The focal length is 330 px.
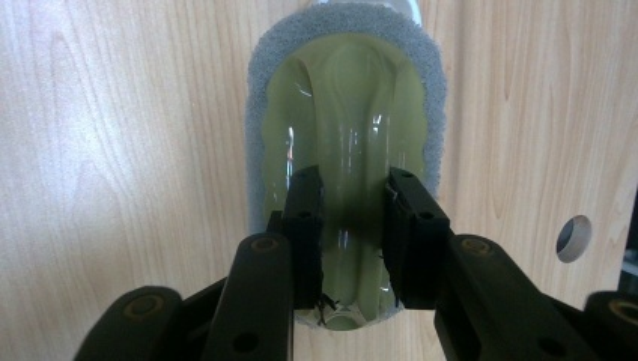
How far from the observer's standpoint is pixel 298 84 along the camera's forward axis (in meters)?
0.093

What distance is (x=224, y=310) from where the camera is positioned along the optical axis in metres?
0.054

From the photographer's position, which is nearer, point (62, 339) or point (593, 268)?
point (62, 339)

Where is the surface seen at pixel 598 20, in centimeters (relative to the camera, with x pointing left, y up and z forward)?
(-22.7, 13.0, 26.5)

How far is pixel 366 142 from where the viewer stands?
0.091 m

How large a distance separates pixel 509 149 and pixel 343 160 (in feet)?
0.748

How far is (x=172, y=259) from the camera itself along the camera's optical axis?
0.625ft

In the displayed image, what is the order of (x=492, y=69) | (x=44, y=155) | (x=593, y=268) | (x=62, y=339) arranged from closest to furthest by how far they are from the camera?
(x=44, y=155) → (x=62, y=339) → (x=492, y=69) → (x=593, y=268)

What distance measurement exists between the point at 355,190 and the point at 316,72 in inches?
1.34

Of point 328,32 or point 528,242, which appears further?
point 528,242

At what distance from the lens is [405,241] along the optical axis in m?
0.077

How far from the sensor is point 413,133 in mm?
98

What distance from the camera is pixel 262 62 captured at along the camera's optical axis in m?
0.099

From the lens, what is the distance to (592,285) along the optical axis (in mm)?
352

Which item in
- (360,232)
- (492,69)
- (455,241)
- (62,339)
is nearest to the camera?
(455,241)

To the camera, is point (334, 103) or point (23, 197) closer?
point (334, 103)

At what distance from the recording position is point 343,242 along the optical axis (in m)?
0.095

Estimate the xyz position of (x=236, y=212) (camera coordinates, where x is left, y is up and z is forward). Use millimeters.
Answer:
(49, -20, 197)

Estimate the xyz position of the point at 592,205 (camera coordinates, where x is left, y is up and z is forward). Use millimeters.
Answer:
(-270, -25, 320)

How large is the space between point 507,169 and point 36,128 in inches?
12.29

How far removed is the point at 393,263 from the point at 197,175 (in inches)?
5.32

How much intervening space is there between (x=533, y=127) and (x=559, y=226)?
0.110 m

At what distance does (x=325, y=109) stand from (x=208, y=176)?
11.9 centimetres
